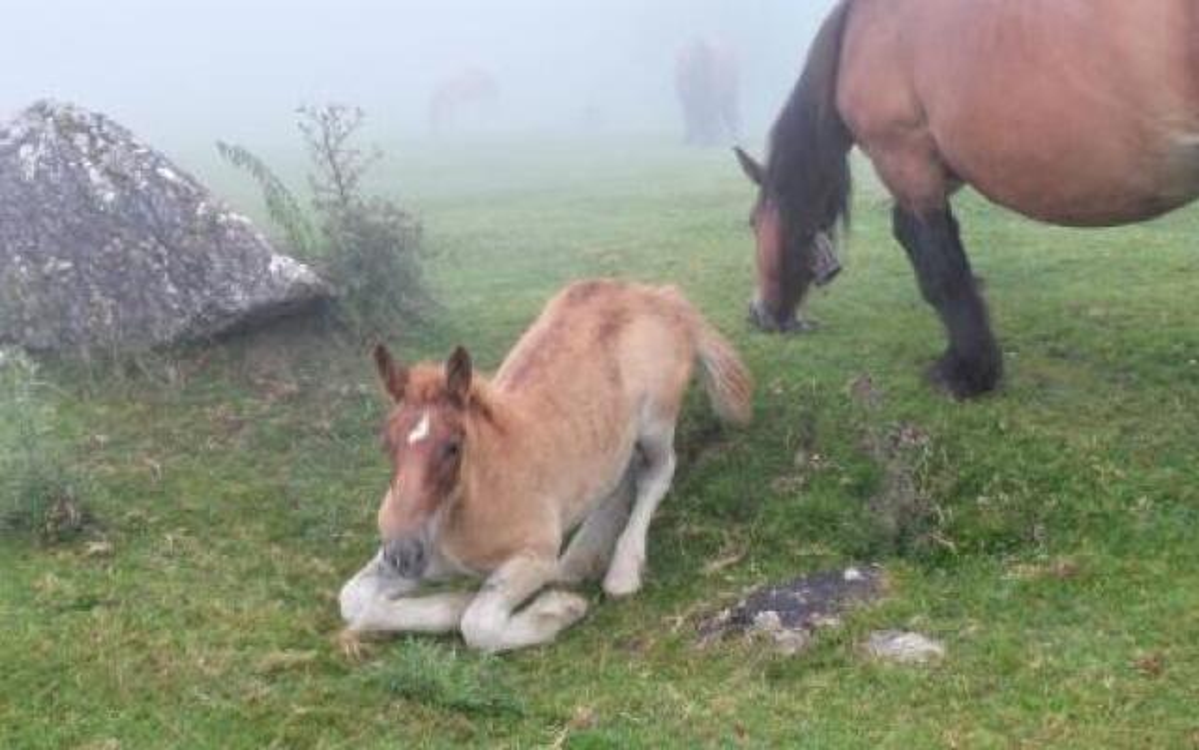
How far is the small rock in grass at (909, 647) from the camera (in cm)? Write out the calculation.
Edges: (864, 644), (944, 650)
Actual size ≈ 30.0 cm
Size in pixels = √((944 − 864)² + (650 − 644)²) = 80 px
Focal length ≈ 1390 px
Depth = focal length × actual size / size in pixels = 1390 × 30.0 / 80 = 521.2 cm
